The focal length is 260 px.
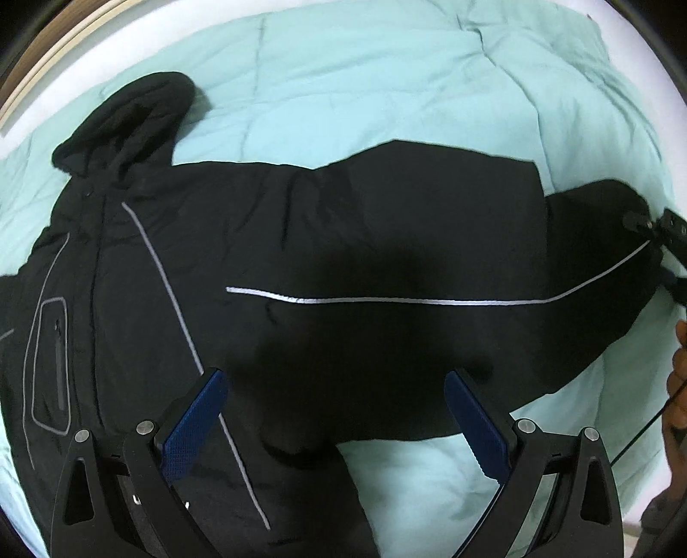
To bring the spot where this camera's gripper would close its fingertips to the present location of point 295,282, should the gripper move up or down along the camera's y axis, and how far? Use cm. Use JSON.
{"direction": "up", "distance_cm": 4.0}

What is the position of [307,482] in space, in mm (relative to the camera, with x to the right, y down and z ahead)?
(-25, 149, 162)

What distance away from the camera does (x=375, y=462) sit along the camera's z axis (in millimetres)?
181

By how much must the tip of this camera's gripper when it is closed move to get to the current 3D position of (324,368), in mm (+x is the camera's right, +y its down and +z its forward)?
(-10, 21, 51)

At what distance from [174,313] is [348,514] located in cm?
22.0

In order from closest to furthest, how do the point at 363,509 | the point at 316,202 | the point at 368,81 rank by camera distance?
the point at 363,509, the point at 316,202, the point at 368,81

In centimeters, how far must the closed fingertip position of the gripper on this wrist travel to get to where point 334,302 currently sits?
6.5

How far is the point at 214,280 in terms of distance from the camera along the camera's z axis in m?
0.204

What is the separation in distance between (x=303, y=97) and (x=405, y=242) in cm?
26.5

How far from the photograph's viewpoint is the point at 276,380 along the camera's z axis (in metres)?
0.182

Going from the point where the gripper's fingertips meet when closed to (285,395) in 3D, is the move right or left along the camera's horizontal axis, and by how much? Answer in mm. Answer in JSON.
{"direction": "left", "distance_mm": 39}

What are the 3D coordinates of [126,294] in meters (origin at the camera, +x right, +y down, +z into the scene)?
(-0.209, 0.004, 0.197)

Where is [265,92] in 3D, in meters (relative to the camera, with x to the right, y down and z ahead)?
(-0.107, -0.287, 0.295)

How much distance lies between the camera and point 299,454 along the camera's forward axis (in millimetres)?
170

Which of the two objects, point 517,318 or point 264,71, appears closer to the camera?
point 517,318

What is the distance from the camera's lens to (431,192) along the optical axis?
19.7 cm

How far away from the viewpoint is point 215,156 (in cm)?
27.1

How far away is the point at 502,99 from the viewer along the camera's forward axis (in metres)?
0.236

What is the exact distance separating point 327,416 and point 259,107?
37.6cm

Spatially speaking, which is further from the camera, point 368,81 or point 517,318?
point 368,81

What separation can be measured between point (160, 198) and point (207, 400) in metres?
0.249

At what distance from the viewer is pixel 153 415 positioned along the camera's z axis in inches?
6.74

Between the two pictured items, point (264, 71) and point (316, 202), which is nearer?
point (316, 202)

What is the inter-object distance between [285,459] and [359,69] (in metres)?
0.474

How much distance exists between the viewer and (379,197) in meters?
0.205

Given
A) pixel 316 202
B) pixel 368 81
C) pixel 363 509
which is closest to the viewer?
pixel 363 509

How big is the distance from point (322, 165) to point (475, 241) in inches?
6.86
